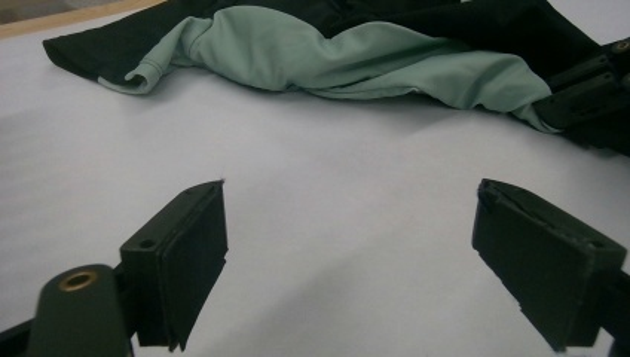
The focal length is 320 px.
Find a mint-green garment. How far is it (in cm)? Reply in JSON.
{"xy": [254, 45], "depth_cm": 23.0}
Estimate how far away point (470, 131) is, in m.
0.21
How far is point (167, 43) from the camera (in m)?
0.24
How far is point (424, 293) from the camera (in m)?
0.14
